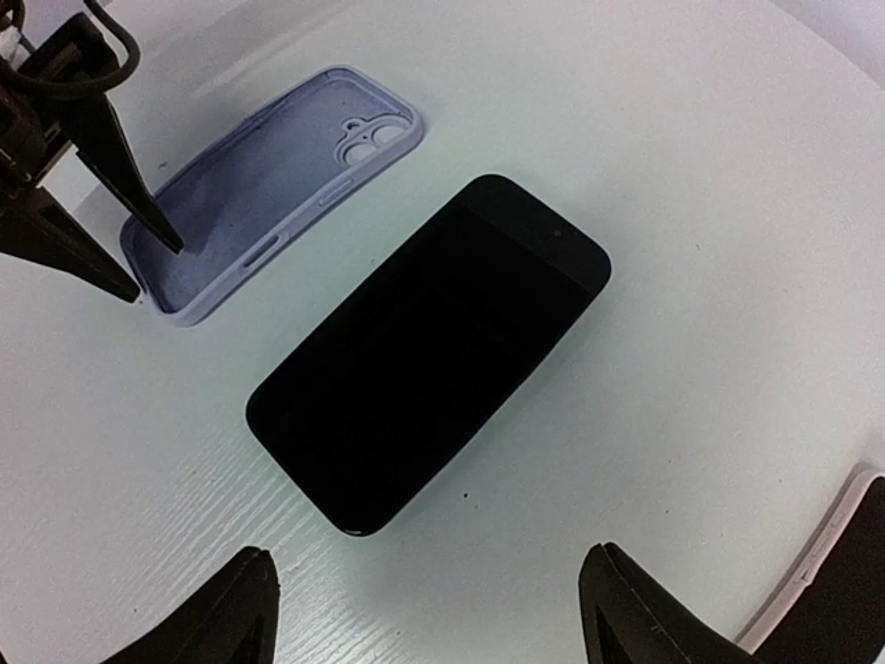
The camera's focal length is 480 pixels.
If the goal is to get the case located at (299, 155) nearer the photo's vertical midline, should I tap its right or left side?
left
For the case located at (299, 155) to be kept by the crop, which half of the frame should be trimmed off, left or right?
right
